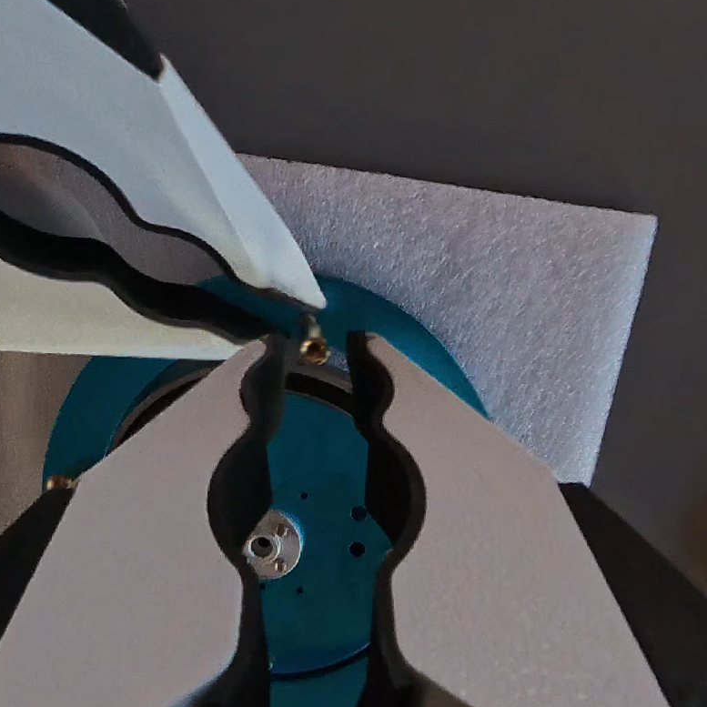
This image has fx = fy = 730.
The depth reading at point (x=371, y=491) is 110 millimeters.
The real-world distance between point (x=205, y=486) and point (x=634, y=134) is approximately 149 millimeters.
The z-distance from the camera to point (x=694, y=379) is 200 millimeters.
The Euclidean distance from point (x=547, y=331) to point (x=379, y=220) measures 53 millimeters.
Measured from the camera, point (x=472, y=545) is 85 millimeters away.
